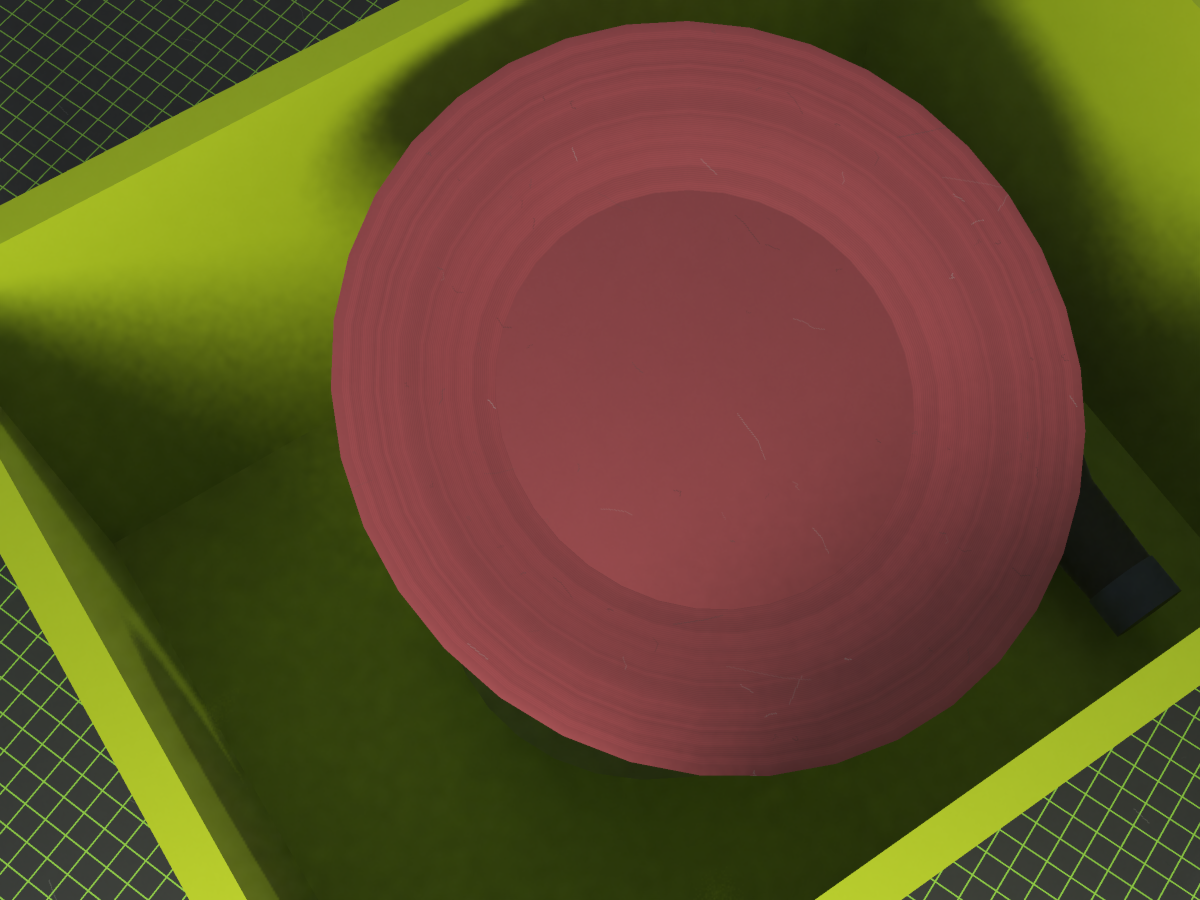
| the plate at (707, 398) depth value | 49.1 cm. |
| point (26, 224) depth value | 45.9 cm. |
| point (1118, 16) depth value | 53.0 cm. |
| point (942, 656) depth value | 47.3 cm. |
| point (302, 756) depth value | 61.8 cm. |
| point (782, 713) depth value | 46.1 cm. |
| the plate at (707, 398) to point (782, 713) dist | 9.9 cm. |
